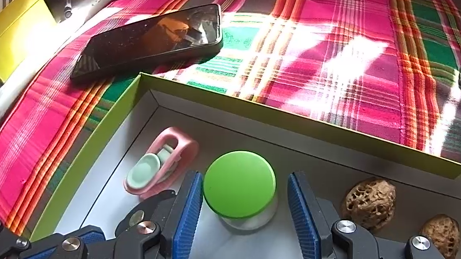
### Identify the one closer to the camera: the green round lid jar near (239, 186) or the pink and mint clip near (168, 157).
That would be the green round lid jar.

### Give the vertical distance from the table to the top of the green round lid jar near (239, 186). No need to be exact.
Its top is 3 centimeters up.

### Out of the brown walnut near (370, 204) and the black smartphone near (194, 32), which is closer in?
The brown walnut sits closer.

